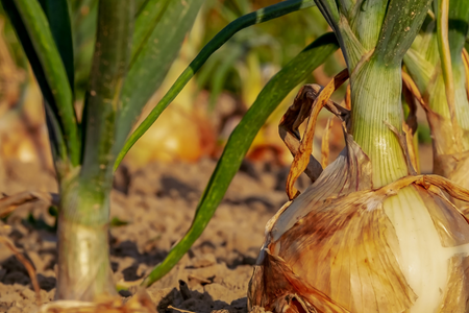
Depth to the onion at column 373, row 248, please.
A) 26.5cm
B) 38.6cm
B

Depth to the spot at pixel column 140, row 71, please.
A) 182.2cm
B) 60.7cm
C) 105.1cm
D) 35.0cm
D

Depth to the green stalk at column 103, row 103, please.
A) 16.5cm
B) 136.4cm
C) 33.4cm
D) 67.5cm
C

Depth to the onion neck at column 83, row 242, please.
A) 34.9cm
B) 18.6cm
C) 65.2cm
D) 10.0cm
A

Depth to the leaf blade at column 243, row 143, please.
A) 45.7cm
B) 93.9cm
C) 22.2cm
A

